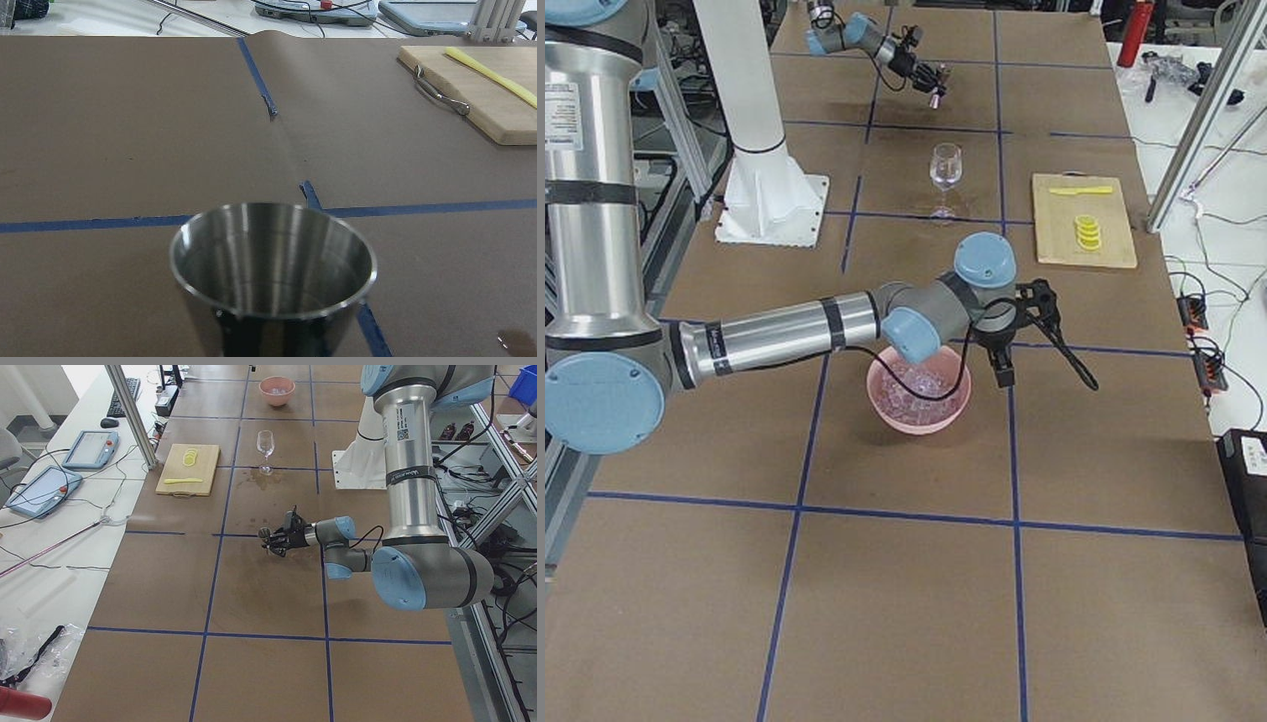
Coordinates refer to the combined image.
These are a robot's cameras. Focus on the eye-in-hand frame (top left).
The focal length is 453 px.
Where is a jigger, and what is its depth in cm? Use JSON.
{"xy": [272, 286], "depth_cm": 22.2}
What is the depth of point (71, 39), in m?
0.634
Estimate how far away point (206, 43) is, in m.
0.650
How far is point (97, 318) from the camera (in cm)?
25.9
